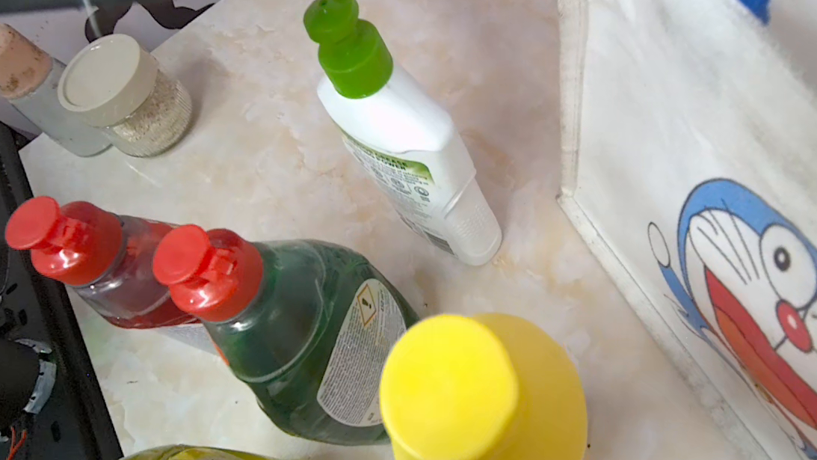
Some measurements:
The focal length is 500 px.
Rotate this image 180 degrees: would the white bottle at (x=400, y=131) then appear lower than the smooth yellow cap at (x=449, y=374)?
yes
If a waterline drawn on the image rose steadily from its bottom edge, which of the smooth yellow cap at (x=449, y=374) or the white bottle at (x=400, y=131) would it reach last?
the white bottle
